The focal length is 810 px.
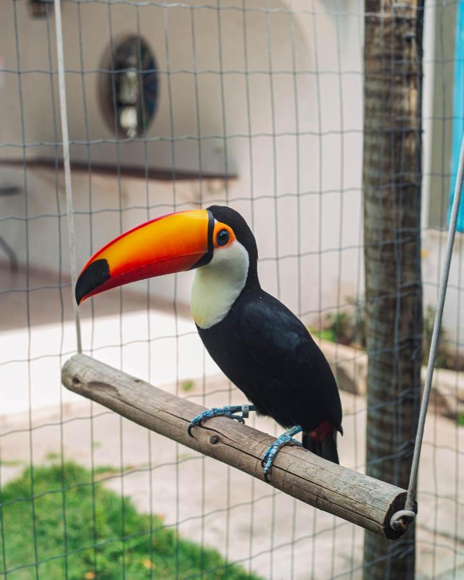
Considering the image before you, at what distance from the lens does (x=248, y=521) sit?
335 cm

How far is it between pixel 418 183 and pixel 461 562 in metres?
1.47

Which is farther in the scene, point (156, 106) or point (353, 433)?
point (156, 106)

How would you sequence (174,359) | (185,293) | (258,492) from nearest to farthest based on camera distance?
(258,492)
(174,359)
(185,293)

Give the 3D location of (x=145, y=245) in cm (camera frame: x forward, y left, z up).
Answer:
(137, 15, 7)

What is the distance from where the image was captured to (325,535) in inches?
128

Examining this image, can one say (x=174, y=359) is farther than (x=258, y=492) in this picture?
Yes

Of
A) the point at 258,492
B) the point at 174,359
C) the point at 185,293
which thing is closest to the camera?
the point at 258,492

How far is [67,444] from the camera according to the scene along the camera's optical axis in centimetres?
400

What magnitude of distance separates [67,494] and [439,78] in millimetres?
3146

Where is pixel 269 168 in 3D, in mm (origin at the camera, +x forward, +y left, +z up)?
(5344, -245, 804)

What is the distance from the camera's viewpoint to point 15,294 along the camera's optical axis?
6801 mm

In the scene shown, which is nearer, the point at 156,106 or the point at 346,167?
the point at 346,167

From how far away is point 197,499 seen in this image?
138 inches

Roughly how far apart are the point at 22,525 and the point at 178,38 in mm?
3986

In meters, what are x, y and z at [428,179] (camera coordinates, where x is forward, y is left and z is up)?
(4.84, -1.18, 0.66)

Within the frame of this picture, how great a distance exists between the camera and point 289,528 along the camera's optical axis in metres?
3.30

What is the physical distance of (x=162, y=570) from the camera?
296 centimetres

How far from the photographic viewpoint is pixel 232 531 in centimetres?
326

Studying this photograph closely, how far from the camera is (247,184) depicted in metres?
5.65

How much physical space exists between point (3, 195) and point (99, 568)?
5.37 m

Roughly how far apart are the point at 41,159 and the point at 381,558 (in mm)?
5737

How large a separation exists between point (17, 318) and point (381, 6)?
426 cm
